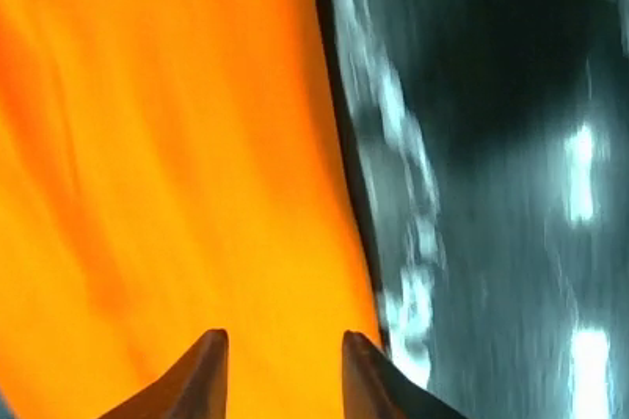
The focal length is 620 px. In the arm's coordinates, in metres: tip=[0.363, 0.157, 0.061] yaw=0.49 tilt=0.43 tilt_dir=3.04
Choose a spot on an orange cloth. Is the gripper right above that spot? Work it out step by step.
Orange cloth: pixel (66, 76)
Where the gripper would land: (342, 237)
Offset right in the image ≈ -0.088 m
Offset up in the image ≈ 0.041 m
Image right, in the arm's axes = (cos(yaw), sin(yaw)) = (cos(0.49), sin(0.49)) = (0.882, 0.471)
Image up, in the arm's axes = (-sin(yaw), cos(yaw)) = (-0.471, 0.882)
Move = offset right × image right + offset up × image up = -0.088 × (0.882, 0.471) + 0.041 × (-0.471, 0.882) = (-0.097, -0.005) m
Target = tip + move = (0.363, 0.157) + (-0.097, -0.005) = (0.266, 0.152) m
Length of the move = √((-0.097)² + (-0.005)²) = 0.097 m
Lined up (within 0.02 m)? 0.097 ≥ 0.02, so no
